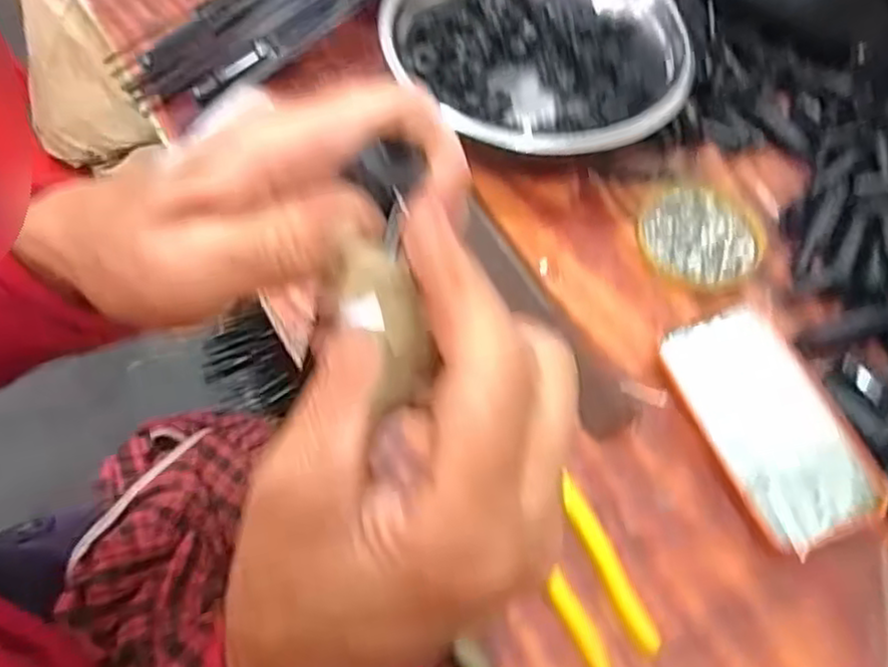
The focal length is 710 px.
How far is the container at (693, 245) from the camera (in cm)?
49.3
